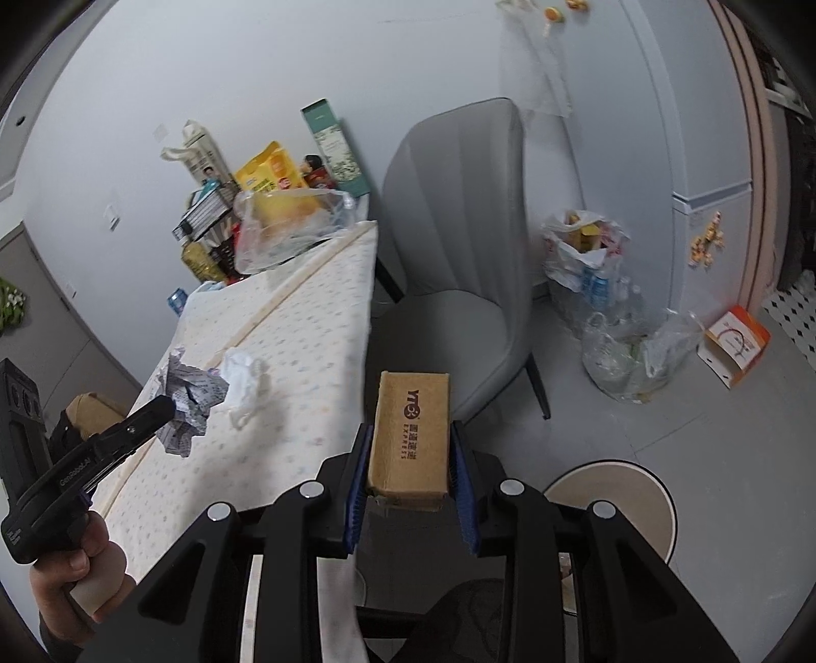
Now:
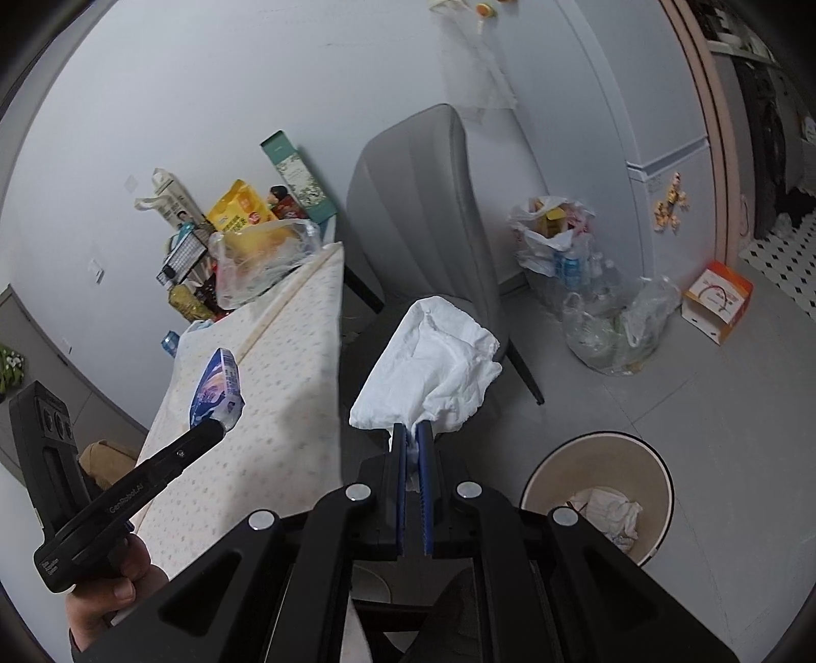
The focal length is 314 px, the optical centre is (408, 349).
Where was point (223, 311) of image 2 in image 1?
[238, 276]
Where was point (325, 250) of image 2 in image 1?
[358, 227]
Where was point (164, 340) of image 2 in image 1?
[171, 297]
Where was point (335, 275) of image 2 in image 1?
[367, 254]
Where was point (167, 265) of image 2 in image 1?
[185, 221]
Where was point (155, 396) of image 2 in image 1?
[153, 352]
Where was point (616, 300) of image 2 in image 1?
[638, 327]
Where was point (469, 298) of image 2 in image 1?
[496, 300]
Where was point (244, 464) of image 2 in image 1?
[245, 450]
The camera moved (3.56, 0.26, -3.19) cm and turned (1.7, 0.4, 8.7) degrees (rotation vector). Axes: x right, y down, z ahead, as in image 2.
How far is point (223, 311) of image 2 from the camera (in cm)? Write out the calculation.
Same point in image 1: (238, 276)
Lens distortion: too large to triangulate
Depth: about 93.3 cm
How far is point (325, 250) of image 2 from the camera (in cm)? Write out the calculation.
Same point in image 1: (358, 227)
Lens distortion: too large to triangulate
Depth: about 58.5 cm
